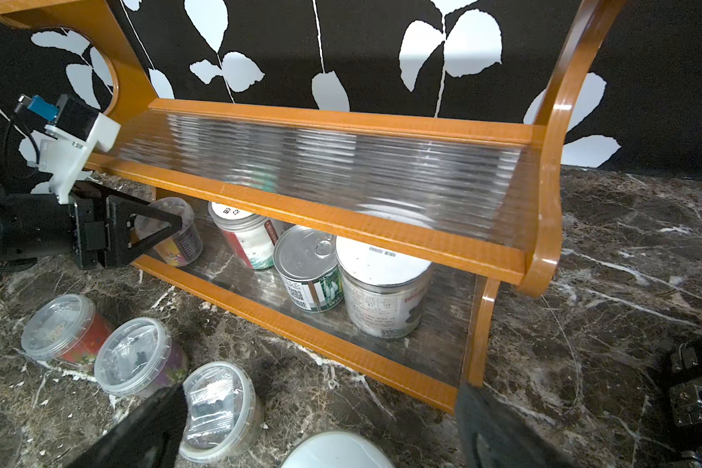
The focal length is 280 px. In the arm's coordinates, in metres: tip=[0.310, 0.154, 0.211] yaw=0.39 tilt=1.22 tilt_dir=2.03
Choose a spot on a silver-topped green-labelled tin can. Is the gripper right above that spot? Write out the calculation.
Silver-topped green-labelled tin can: pixel (305, 257)
Going straight down, the gripper lands at: (346, 450)
Error right in the image ≈ -0.035 m
Error up in the image ≈ 0.159 m
Image right, in the arm's axes = (cos(yaw), sin(yaw)) = (cos(0.39), sin(0.39)) = (0.925, 0.380)
Image up, in the arm's axes = (-sin(yaw), cos(yaw)) = (-0.380, 0.925)
Move = error right × image right + error up × image up = -0.035 × (0.925, 0.380) + 0.159 × (-0.380, 0.925) = (-0.093, 0.134) m
New position = tip + move = (0.310, 0.154) + (-0.093, 0.134) = (0.217, 0.288) m
Distance to move = √((-0.093)² + 0.134²) = 0.163 m
Lined up (within 0.02 m)? 0.163 ≥ 0.02, so no
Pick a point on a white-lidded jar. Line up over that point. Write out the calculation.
White-lidded jar: pixel (227, 411)
Going straight down, the gripper lands at: (346, 450)
Error right in the image ≈ -0.100 m
Error up in the image ≈ 0.031 m
Image right, in the arm's axes = (cos(yaw), sin(yaw)) = (cos(0.39), sin(0.39)) = (0.925, 0.380)
Image up, in the arm's axes = (-sin(yaw), cos(yaw)) = (-0.380, 0.925)
Move = error right × image right + error up × image up = -0.100 × (0.925, 0.380) + 0.031 × (-0.380, 0.925) = (-0.104, -0.009) m
New position = tip + move = (0.310, 0.154) + (-0.104, -0.009) = (0.206, 0.145) m
Distance to move = √((-0.104)² + (-0.009)²) = 0.104 m
Lined up already (within 0.02 m)? 0.104 ≥ 0.02, so no
